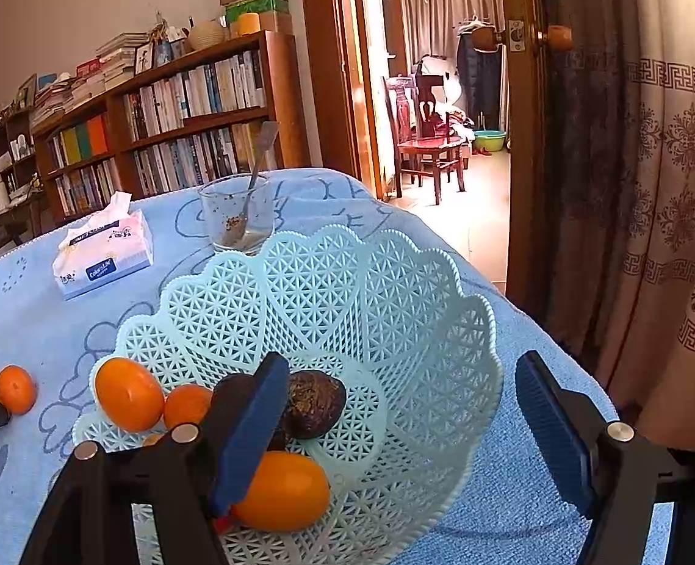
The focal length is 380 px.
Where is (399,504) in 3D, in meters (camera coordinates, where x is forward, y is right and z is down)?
(0.123, 0.017, 0.084)

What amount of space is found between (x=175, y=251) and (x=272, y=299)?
0.227 m

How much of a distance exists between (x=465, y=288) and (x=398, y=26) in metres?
4.599

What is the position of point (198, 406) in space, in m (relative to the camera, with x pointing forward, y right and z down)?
(0.171, -0.076, 0.062)

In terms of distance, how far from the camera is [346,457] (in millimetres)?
168

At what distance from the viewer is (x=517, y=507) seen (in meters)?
0.121

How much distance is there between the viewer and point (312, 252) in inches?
9.68

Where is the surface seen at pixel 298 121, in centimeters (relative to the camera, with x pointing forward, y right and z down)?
(127.2, -19.3, -58.0)

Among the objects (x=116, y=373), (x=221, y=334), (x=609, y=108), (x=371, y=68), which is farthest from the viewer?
(x=371, y=68)

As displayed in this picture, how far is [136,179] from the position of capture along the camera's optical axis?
1.475 meters

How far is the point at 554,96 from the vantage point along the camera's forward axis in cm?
74.2

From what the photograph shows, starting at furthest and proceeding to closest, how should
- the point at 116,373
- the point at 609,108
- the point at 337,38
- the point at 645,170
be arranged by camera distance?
the point at 337,38 → the point at 609,108 → the point at 645,170 → the point at 116,373

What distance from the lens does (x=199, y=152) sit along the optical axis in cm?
133.5

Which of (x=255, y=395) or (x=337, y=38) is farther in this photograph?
(x=337, y=38)

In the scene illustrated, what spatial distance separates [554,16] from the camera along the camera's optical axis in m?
0.638

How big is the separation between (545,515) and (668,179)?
0.695m

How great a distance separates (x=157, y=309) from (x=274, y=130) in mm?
217

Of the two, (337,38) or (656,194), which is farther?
(337,38)

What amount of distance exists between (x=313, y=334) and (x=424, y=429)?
10.5 centimetres

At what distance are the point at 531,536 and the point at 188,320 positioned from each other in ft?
0.748

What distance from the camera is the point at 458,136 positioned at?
9.701 ft

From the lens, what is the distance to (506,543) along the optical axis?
0.363 ft

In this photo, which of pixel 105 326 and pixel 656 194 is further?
pixel 656 194
